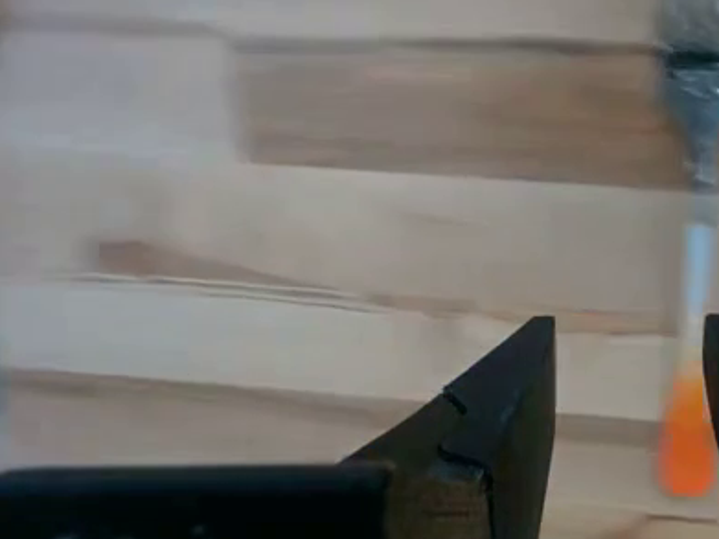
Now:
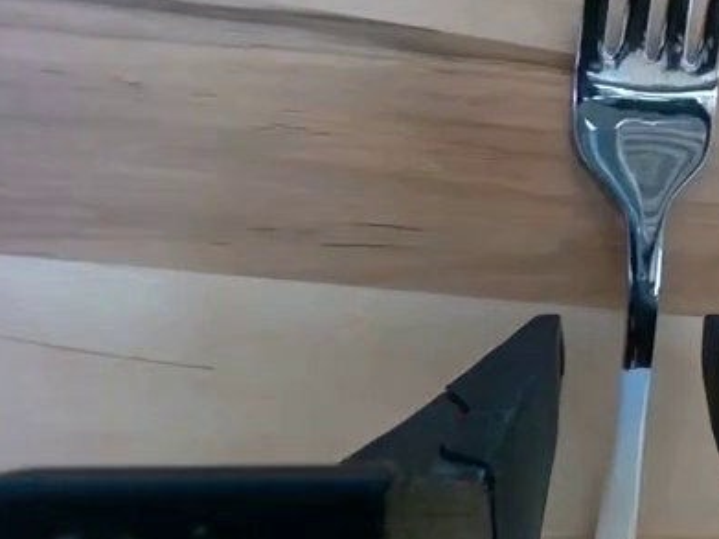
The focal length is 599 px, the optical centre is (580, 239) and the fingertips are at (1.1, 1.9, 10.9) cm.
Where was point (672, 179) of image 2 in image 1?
out of view
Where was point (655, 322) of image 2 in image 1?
[715, 199]
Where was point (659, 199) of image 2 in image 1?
[714, 126]
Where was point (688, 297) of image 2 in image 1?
out of view
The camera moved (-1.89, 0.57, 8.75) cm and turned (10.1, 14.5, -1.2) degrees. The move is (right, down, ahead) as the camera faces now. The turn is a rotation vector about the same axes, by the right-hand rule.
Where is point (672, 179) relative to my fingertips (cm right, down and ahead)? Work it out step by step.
In image 1: out of view, so can't triangulate
Depth ≈ 10.8 cm
Right of the camera = (x - centre x) × depth / focal length = (672 - 580) × 10.8 / 599 = 1.7 cm
Down from the camera = (y - centre y) × depth / focal length = (179 - 239) × 10.8 / 599 = -1.1 cm
Offset = (right, down, depth) - fingertips = (1.7, -1.1, 10.8) - (1.1, 1.9, 10.9) = (0.6, -3.0, -0.1) cm
Would closing now pinch that exact spot? no
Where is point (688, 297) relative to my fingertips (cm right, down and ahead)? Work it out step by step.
In image 1: out of view, so can't triangulate
Depth ≈ 11.7 cm
Right of the camera = (x - centre x) × depth / focal length = (688 - 580) × 11.7 / 599 = 2.1 cm
Down from the camera = (y - centre y) × depth / focal length = (297 - 239) × 11.7 / 599 = 1.1 cm
Offset = (right, down, depth) - fingertips = (2.1, 1.1, 11.7) - (1.1, 1.9, 10.9) = (1.0, -0.8, 0.8) cm
Would closing now pinch that exact spot? maybe
